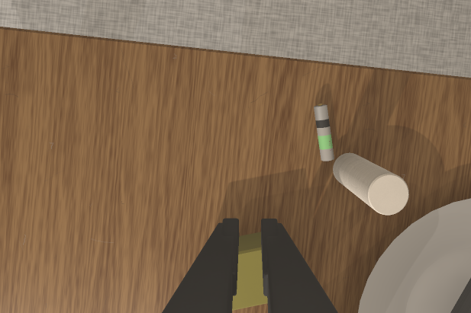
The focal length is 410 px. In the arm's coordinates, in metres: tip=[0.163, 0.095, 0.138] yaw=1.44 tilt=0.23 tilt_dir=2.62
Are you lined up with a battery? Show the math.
Battery: at (324, 132)
Where the gripper would land: (232, 157)
Offset right in the picture ≈ 0.072 m
Offset up in the picture ≈ 0.021 m
Picture right, in the arm's axes = (cos(yaw), sin(yaw)) = (cos(1.44), sin(1.44)) = (0.130, 0.991)
Picture up, in the arm's axes = (-sin(yaw), cos(yaw)) = (-0.991, 0.130)
Move = offset right × picture right + offset up × picture up = 0.072 × (0.130, 0.991) + 0.021 × (-0.991, 0.130) = (-0.011, 0.074) m
New position = tip + move = (0.163, 0.095) + (-0.011, 0.074) = (0.152, 0.169) m
Distance to move = √((-0.011)² + 0.074²) = 0.075 m
Lined up (within 0.02 m)? 0.075 ≥ 0.02, so no
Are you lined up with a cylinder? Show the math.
Cylinder: at (372, 183)
Where the gripper would land: (232, 157)
Offset right in the picture ≈ 0.084 m
Offset up in the picture ≈ -0.003 m
Picture right, in the arm's axes = (cos(yaw), sin(yaw)) = (cos(1.44), sin(1.44)) = (0.130, 0.991)
Picture up, in the arm's axes = (-sin(yaw), cos(yaw)) = (-0.991, 0.130)
Move = offset right × picture right + offset up × picture up = 0.084 × (0.130, 0.991) + (-0.003) × (-0.991, 0.130) = (0.014, 0.083) m
New position = tip + move = (0.163, 0.095) + (0.014, 0.083) = (0.177, 0.178) m
Distance to move = √(0.014² + 0.083²) = 0.084 m
Lined up (within 0.02 m)? 0.084 ≥ 0.02, so no
